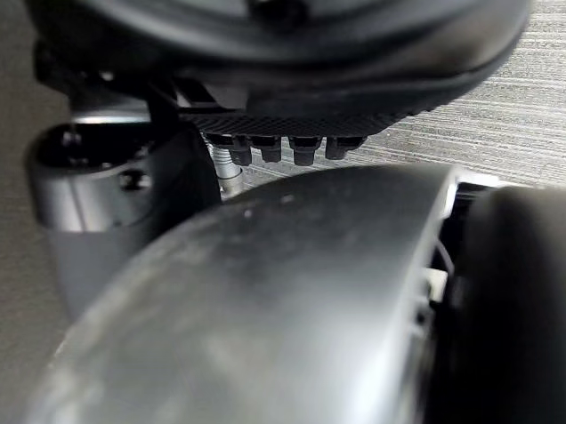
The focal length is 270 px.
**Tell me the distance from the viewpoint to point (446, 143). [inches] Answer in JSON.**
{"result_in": 23.9}

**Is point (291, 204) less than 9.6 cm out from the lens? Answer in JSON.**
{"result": true}

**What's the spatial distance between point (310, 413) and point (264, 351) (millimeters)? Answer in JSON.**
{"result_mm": 10}

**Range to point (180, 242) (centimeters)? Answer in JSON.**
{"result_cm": 6.4}

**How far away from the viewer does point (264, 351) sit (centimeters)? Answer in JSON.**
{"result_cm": 4.1}

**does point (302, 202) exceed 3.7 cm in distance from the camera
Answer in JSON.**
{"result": true}

